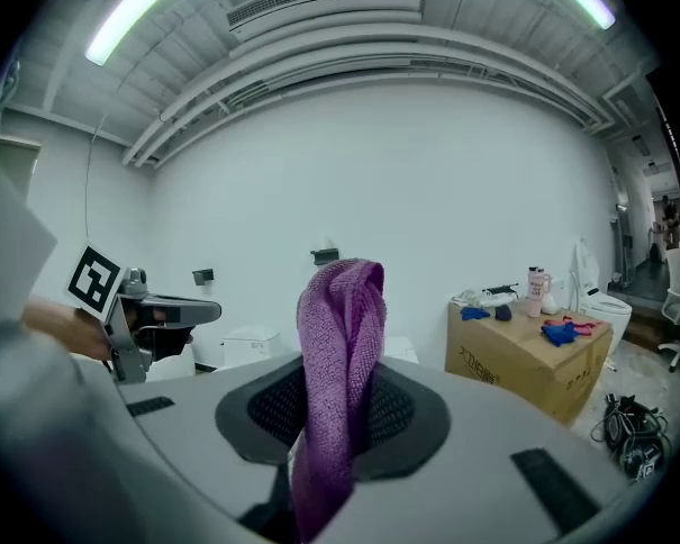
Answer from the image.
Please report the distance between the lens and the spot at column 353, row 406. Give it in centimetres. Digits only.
7.6
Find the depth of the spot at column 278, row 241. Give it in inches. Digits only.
43.7
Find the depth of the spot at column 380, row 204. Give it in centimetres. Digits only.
100.6
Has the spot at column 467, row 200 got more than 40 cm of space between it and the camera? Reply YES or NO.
YES
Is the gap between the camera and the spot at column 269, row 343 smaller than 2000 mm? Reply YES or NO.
YES
